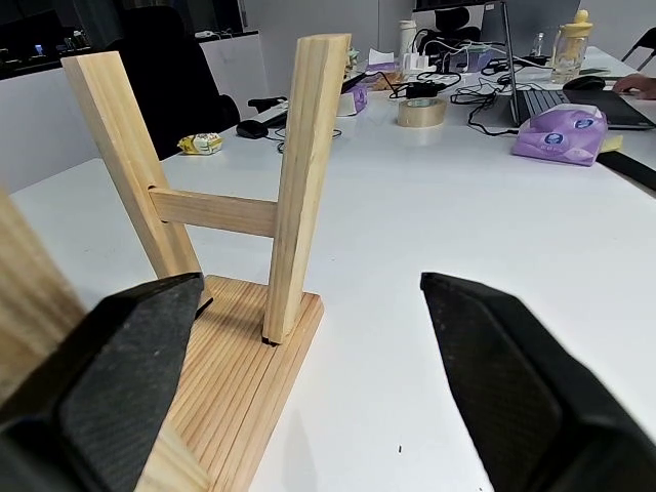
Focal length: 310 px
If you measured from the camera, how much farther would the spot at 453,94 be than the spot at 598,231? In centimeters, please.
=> 58.0 cm
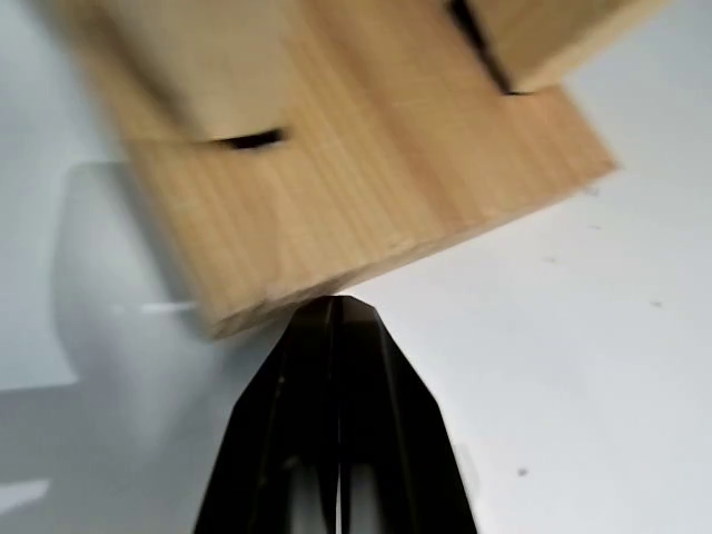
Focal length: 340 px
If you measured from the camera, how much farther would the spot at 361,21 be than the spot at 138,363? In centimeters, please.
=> 2.7 cm
